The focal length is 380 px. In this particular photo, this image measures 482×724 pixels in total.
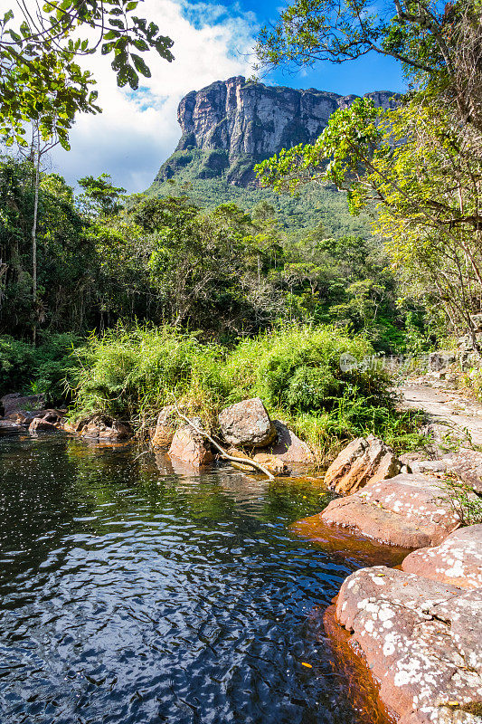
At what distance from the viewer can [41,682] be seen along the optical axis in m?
2.31

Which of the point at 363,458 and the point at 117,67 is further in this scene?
the point at 363,458

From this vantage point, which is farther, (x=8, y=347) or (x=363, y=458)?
(x=8, y=347)

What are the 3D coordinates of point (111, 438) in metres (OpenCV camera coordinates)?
(-3.44, 2.03, 10.03)

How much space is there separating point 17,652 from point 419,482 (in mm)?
4359

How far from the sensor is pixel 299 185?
686 cm

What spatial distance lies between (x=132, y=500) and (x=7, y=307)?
45.3 feet

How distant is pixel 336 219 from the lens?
3031 inches

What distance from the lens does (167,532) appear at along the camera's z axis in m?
4.57

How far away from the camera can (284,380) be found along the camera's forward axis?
8930 millimetres

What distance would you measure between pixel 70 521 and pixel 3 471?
10.1 feet

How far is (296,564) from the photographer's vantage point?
12.5 feet

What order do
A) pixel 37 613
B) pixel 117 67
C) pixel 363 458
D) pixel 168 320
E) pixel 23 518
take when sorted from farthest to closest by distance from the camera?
pixel 168 320 → pixel 363 458 → pixel 23 518 → pixel 37 613 → pixel 117 67

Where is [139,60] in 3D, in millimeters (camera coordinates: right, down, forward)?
(-561, -1670, 2090)

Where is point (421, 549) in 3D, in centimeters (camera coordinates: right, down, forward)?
(169, 176, 353)

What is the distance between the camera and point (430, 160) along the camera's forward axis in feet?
23.7

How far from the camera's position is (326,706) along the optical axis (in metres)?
2.19

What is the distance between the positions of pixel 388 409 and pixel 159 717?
764 cm

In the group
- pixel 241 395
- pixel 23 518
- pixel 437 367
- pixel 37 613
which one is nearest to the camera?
pixel 37 613

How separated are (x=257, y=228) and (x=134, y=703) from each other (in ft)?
127

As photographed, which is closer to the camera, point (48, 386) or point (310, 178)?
point (310, 178)

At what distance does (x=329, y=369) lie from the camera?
27.9 ft

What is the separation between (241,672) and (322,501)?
11.1 ft
